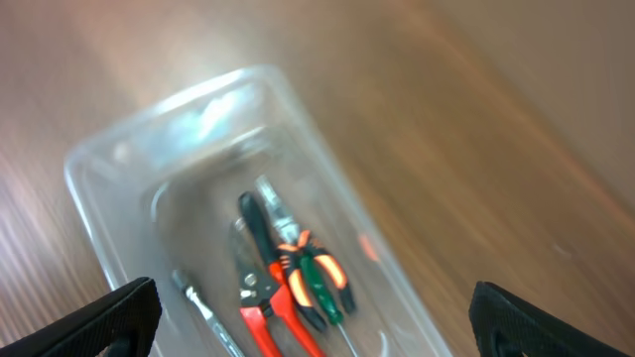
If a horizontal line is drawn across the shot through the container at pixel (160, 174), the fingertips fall below it.
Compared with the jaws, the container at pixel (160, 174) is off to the left.
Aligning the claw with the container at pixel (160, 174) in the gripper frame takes 167 millimeters to the left and 69 millimeters down.
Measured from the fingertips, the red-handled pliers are 234 millimeters away.
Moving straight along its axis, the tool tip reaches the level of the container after 242 millimeters.
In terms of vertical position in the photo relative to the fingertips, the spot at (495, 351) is further down.
